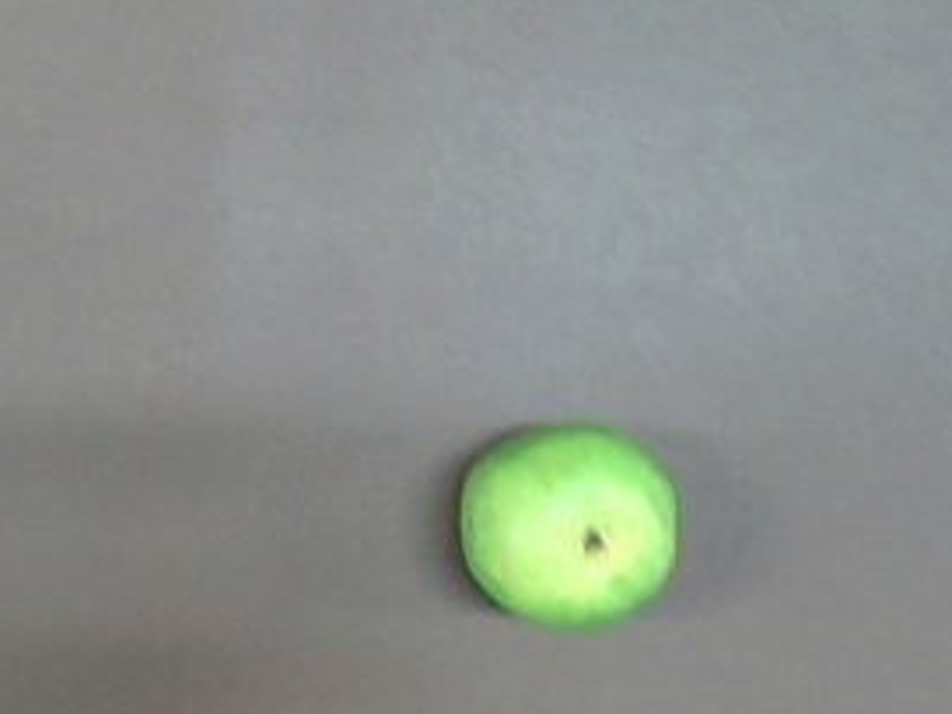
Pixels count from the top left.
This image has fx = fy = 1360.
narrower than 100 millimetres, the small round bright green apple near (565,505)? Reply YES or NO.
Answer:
YES
